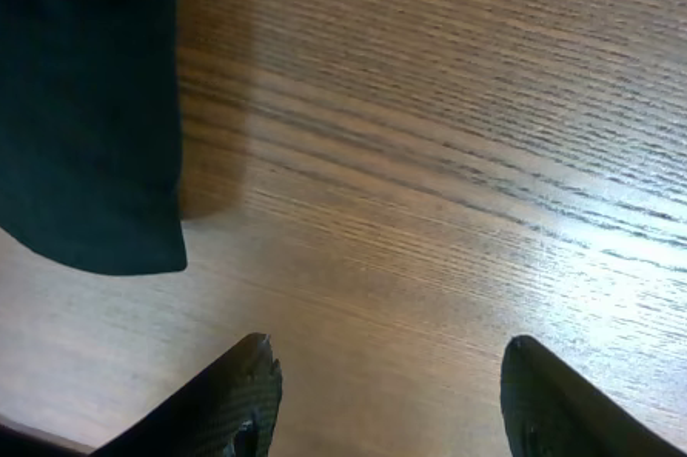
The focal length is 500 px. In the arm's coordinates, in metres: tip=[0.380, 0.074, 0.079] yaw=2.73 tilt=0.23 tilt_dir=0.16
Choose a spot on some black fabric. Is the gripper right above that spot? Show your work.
Black fabric: pixel (42, 119)
Where the gripper would land: (440, 147)
Error right in the picture: about -0.141 m
Error up in the picture: about 0.004 m
Picture right, in the arm's axes = (cos(yaw), sin(yaw)) = (cos(2.73), sin(2.73)) = (-0.916, 0.400)
Picture up, in the arm's axes = (-sin(yaw), cos(yaw)) = (-0.400, -0.916)
Move = error right * picture right + error up * picture up = -0.141 * (-0.916, 0.400) + 0.004 * (-0.400, -0.916) = (0.128, -0.060) m
Goal = tip + move = (0.380, 0.074) + (0.128, -0.060) = (0.508, 0.014) m
Length of the move = sqrt(0.128^2 + (-0.060)^2) = 0.141 m
Lined up (within 0.02 m)? 0.141 >= 0.02, so no
